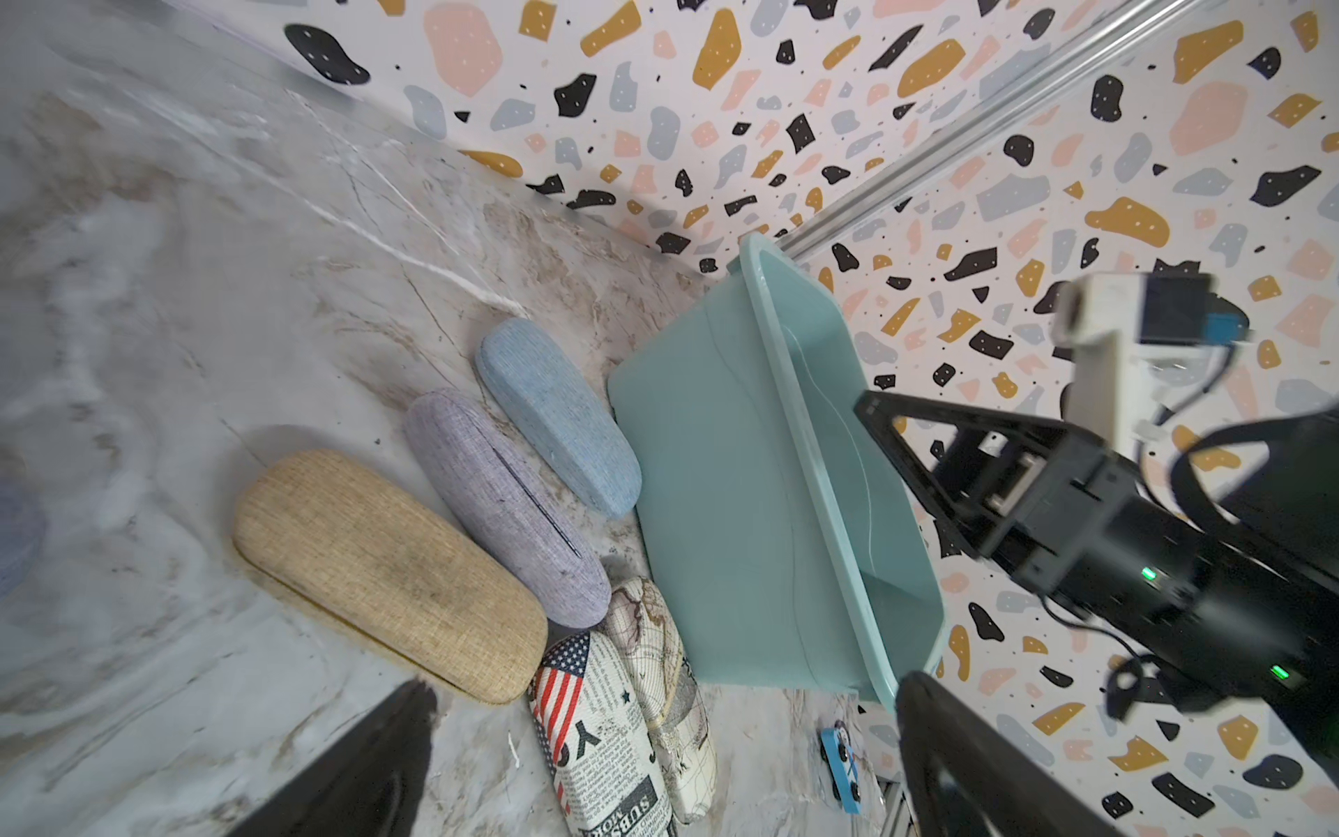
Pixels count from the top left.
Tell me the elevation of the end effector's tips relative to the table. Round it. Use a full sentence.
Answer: To bring its tips level with the table, the hand must descend 20 cm.
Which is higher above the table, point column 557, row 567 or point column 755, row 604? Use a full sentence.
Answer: The one that's higher is point column 755, row 604.
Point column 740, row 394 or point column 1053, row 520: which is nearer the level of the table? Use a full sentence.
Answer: Of point column 740, row 394 and point column 1053, row 520, point column 740, row 394 is lower.
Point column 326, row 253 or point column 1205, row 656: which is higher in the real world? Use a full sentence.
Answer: Of point column 326, row 253 and point column 1205, row 656, point column 1205, row 656 is higher.
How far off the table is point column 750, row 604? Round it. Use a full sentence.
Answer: Relative to the table, the height of point column 750, row 604 is 9 cm.
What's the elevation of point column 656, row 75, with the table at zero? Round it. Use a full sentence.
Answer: Point column 656, row 75 is 13 cm above the table.
